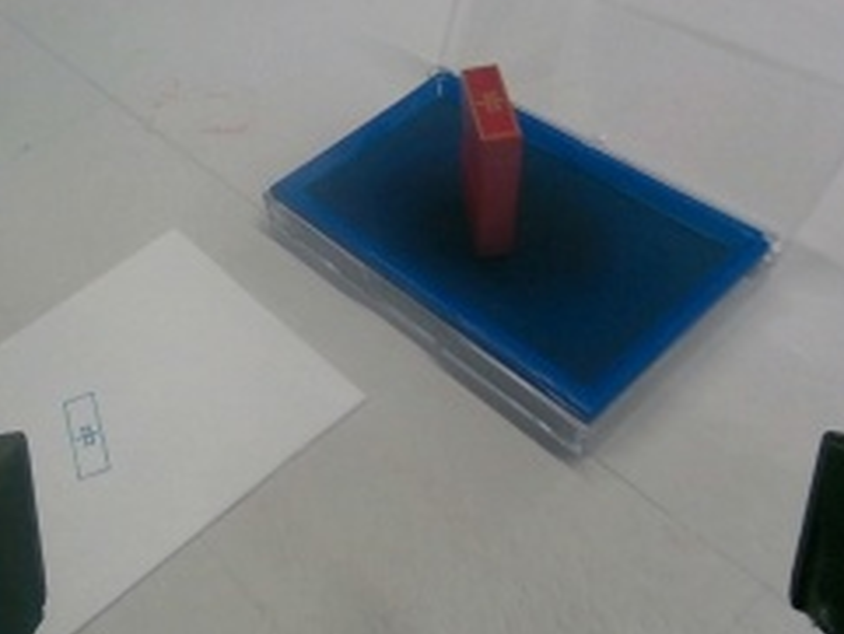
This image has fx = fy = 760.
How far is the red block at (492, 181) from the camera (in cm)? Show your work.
Physical span ≈ 5.0 cm
Edge pixels: (492, 68), (492, 253)
Apparent span = 253 - 68 = 185 px
Distance = focal length × physical span / apparent span = 760 × 5.0 / 185 = 20.5 cm
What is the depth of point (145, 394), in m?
0.236
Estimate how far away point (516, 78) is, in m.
0.297
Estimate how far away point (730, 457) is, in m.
0.200
